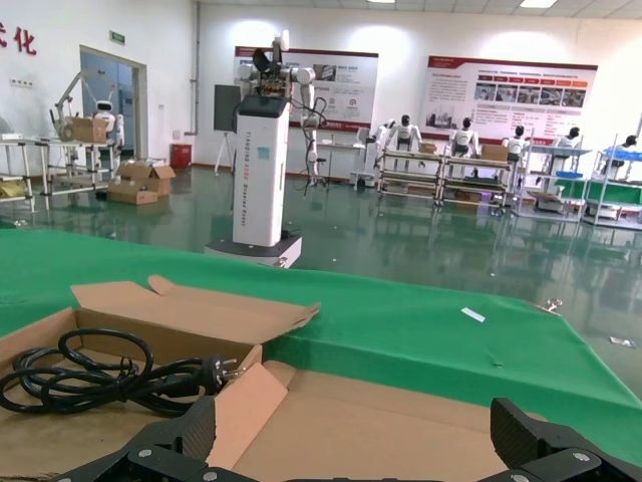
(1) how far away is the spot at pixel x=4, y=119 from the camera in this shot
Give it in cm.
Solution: 423.4 cm or so.
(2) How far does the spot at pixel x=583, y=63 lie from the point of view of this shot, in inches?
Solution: Approximately 224.6 in.
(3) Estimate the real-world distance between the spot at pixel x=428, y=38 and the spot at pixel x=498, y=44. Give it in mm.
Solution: Straight line: 1029 mm.
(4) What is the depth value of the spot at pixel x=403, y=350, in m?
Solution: Roughly 0.531 m.
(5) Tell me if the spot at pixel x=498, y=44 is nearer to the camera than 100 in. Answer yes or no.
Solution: no
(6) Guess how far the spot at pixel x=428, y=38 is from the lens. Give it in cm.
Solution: The spot at pixel x=428, y=38 sits about 604.2 cm away.
